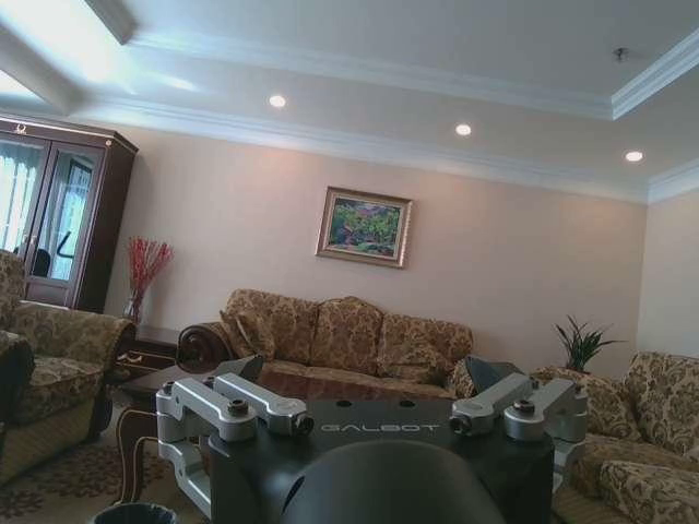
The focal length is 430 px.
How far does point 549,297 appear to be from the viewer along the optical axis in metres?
3.775

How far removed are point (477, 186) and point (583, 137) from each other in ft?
3.031

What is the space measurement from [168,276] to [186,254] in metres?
0.243

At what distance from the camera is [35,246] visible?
3.384 m

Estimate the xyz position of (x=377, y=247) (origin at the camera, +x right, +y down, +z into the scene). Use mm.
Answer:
(293, -157, 3815)

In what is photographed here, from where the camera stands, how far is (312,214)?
12.598 feet

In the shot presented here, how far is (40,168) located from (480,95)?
3427 mm

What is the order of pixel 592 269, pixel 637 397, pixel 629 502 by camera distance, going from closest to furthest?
1. pixel 629 502
2. pixel 637 397
3. pixel 592 269

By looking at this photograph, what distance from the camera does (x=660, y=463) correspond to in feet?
6.267

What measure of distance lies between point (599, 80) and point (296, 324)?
271.7 cm

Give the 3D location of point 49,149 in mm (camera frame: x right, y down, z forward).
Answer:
(-2374, -935, 3411)

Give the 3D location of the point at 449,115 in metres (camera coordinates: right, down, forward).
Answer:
(0.800, -1.142, 3.247)

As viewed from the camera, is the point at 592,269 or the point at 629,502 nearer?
the point at 629,502

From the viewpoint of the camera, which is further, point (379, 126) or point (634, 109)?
point (379, 126)

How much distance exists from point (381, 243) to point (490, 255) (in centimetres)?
98.3

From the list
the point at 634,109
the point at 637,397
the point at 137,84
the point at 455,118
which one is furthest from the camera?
the point at 137,84

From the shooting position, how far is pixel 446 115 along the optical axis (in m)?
3.256

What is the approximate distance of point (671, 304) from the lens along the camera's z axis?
11.224 ft

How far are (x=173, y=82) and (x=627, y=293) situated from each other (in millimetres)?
4286

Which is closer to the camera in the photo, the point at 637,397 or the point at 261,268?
the point at 637,397

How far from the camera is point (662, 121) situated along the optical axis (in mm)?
2892

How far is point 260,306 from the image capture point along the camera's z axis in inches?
135.64

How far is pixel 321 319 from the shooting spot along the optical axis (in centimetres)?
349.2
